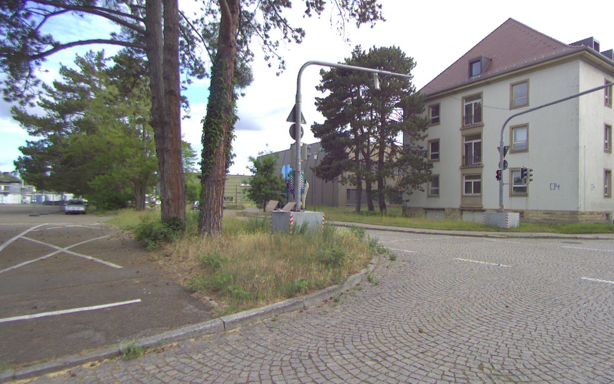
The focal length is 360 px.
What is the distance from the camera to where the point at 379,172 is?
3151 cm

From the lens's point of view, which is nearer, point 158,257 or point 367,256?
point 158,257

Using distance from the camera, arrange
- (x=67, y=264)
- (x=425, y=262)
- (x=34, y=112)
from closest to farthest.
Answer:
(x=67, y=264) → (x=425, y=262) → (x=34, y=112)

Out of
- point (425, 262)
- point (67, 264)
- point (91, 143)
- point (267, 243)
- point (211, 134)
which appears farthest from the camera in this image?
point (91, 143)

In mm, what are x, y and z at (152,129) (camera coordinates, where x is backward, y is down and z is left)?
(-10897, -1801, 4661)

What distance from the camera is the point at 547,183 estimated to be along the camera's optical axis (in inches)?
1055

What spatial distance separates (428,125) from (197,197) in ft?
101

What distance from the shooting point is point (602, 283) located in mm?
6488

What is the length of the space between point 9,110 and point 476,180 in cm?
4882

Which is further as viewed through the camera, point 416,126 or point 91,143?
point 91,143

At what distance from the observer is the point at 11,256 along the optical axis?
810 cm

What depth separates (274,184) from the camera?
3951 cm

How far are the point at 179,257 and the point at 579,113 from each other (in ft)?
97.7

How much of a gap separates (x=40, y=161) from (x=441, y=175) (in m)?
42.5

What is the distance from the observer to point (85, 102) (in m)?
40.0

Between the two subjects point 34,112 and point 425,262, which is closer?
point 425,262

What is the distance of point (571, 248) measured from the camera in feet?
37.1

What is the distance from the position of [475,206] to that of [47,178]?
42.7m

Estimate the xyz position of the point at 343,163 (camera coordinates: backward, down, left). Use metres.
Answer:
(-32.40, -2.47, -3.38)

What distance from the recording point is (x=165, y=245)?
357 inches

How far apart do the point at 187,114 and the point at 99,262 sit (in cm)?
1040

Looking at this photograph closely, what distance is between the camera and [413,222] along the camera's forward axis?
22158 millimetres

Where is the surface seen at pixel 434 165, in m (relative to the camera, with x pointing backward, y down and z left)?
(-35.64, -2.54, -12.87)
